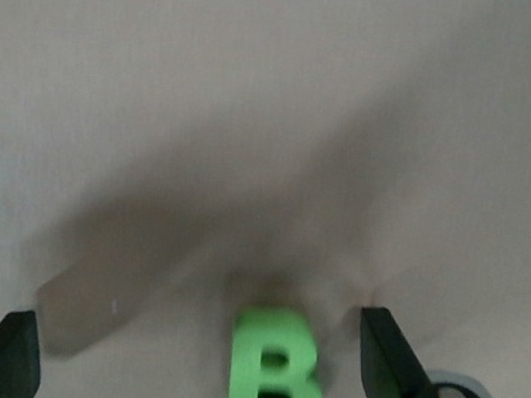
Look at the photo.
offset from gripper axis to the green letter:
2 cm to the right, 1 cm down.
